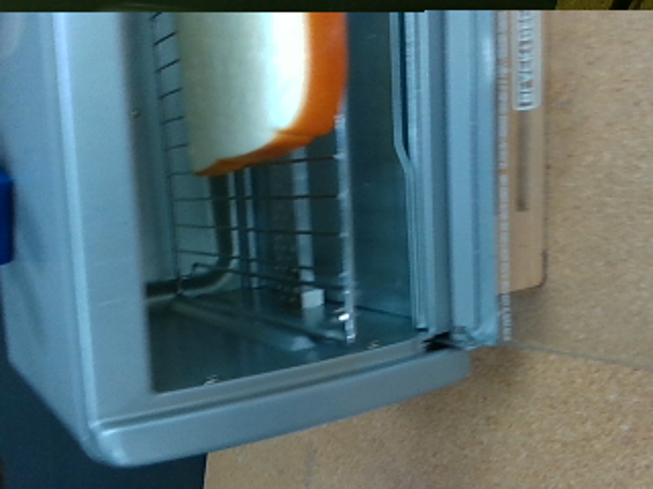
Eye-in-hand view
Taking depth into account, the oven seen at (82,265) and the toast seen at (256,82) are 116 mm apart.
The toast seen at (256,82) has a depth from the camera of 294 mm.
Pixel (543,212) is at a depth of 352 mm.
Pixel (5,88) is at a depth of 303 mm.
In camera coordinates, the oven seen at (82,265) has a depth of 241 mm.
